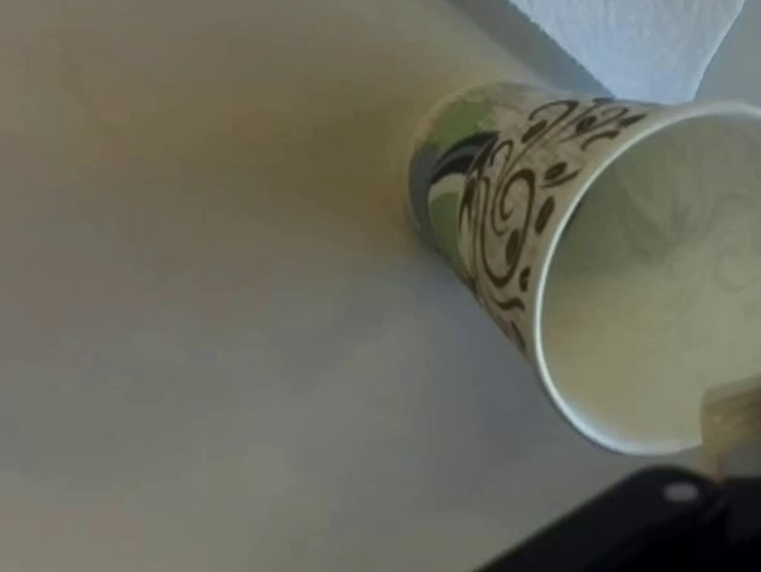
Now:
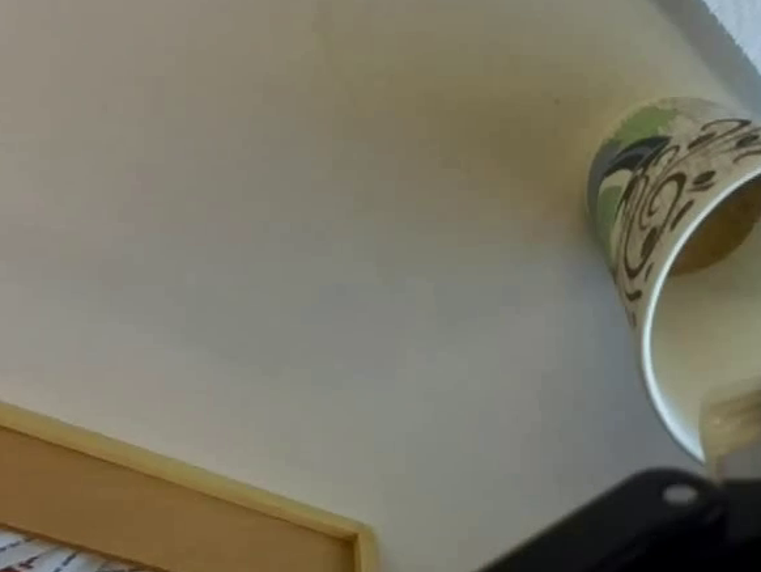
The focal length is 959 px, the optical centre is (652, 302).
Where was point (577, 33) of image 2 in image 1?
[363, 38]
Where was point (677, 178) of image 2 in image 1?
[524, 175]
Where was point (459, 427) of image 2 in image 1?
[327, 473]
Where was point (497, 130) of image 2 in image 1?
[299, 157]
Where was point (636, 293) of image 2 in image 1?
[511, 302]
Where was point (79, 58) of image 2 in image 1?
out of view
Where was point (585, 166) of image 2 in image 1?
[402, 174]
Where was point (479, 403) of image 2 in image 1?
[342, 443]
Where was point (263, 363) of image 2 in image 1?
[92, 464]
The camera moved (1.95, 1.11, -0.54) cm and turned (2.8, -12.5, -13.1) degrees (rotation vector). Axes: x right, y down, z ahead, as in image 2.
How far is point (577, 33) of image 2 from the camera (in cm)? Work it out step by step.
Same point in image 1: (363, 38)
Lens distortion: small
Corrected for the turn = (363, 38) rotated by (-2.8, 12.5, 13.1) degrees = (639, 63)
Parallax in x = 639 - 577 = 62 px
Pixels from centre = 639 - 652 = -13 px
Depth = (focal length * move right - pixels from centre * move ahead) / parallax = (959 * 1.95 - (-13) * (-0.54)) / 62 = (1870.05 - 7.02) / 62 = 1863.03 / 62 = 30.0 cm
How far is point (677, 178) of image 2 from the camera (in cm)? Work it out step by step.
Same point in image 1: (524, 175)
Lens distortion: small
Corrected for the turn = (524, 175) rotated by (-2.8, 12.5, 13.1) degrees = (759, 221)
Parallax in x = 759 - 677 = 82 px
Pixels from centre = 759 - 652 = 107 px
Depth = (focal length * move right - pixels from centre * move ahead) / parallax = (959 * 1.95 - 107 * (-0.54)) / 82 = (1870.05 - (-57.78)) / 82 = 1927.83 / 82 = 23.5 cm
